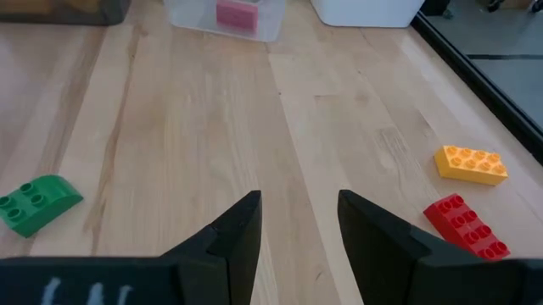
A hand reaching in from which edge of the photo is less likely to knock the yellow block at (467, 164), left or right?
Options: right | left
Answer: left
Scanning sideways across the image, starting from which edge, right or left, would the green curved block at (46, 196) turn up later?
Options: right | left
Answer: right
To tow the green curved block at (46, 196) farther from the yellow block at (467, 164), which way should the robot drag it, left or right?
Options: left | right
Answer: left
